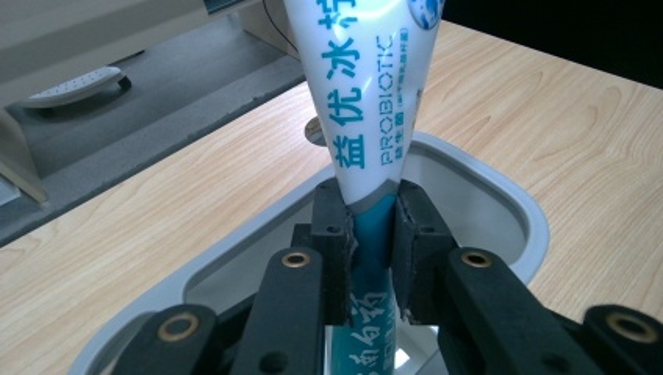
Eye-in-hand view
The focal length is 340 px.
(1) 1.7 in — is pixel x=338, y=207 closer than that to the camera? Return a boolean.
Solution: False
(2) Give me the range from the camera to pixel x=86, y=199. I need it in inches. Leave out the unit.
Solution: 46.5
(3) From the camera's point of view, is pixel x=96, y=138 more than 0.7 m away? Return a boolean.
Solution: True
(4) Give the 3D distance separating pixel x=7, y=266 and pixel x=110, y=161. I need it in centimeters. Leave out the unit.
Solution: 119.6
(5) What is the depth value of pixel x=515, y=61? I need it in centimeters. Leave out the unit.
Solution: 36.8
